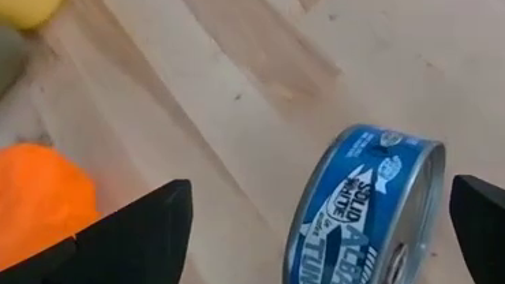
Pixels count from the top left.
[request] How far does the arm still need to advance before the fingertips are even with the can in cm?
[reply] 2
[request] Does the direction the gripper faces take it within 4 centimetres of the can? (Y/N)
[reply] Y
